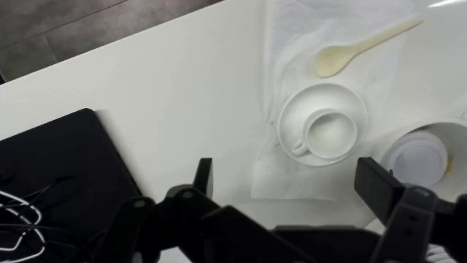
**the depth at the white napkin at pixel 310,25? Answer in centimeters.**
Looks like 33.0 cm.

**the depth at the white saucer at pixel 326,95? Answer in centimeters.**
Looks like 34.8 cm.

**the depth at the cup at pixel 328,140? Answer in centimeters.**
Looks like 36.9 cm.

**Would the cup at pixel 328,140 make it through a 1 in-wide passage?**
no

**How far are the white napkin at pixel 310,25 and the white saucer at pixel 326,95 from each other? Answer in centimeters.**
I'd say 9.0 cm.

